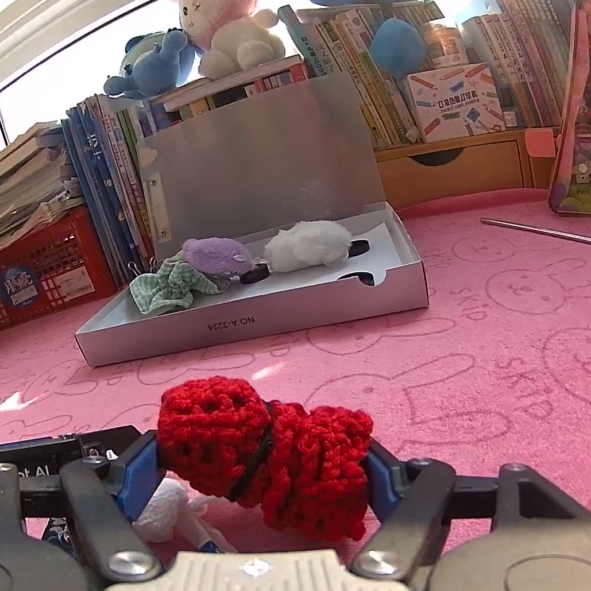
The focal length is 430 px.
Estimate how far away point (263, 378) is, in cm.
27.3
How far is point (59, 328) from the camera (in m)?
0.551
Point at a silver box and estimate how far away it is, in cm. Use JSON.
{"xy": [276, 159], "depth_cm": 51.3}
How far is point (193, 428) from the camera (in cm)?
12.1
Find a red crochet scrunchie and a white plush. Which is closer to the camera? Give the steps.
Red crochet scrunchie: pixel (238, 447), depth ≈ 11.9 cm
White plush: pixel (314, 242), depth ≈ 39.9 cm
Comparison: 11.9 < 39.9
Answer: red crochet scrunchie
